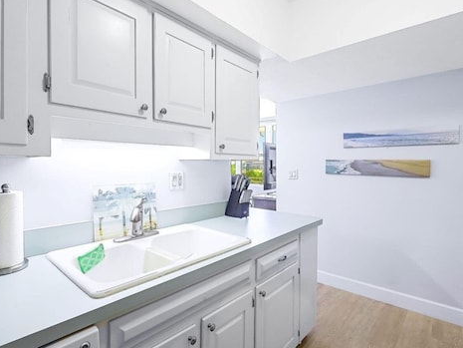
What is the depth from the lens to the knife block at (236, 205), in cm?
205.5
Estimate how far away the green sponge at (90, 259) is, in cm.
117.4
